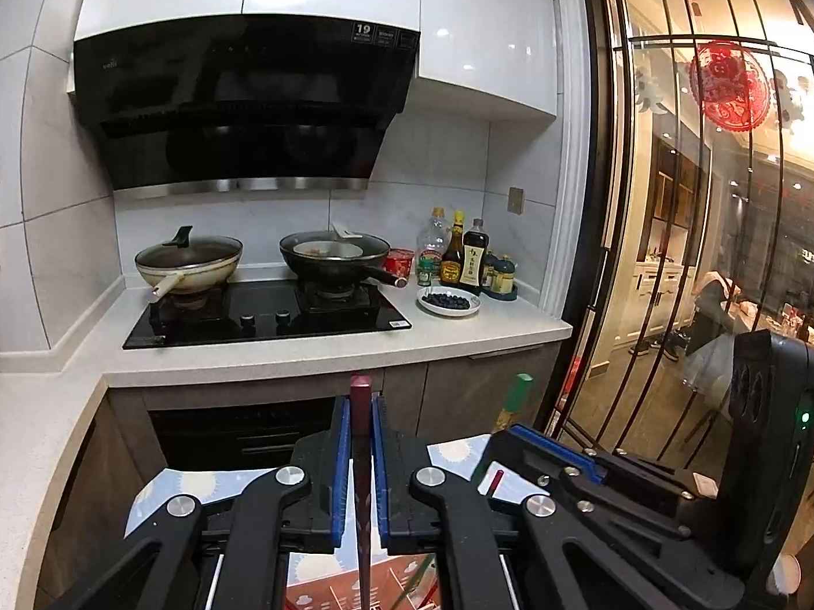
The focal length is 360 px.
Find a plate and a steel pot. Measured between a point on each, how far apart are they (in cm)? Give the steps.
Plate: pixel (435, 289), depth ≈ 113.9 cm
Steel pot: pixel (180, 265), depth ≈ 81.5 cm
Offset in the image plane ≈ 69.6 cm
Depth offset = 113.9 - 81.5 = 32.4 cm
Distance = √(offset in the image plane² + depth offset²) = √(69.6² + 32.4²) = 76.8 cm
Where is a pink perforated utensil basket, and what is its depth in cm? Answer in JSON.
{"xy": [329, 600], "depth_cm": 27.2}
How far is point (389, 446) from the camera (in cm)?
9.4
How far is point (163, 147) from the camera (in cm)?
87.2
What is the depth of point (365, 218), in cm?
128.9
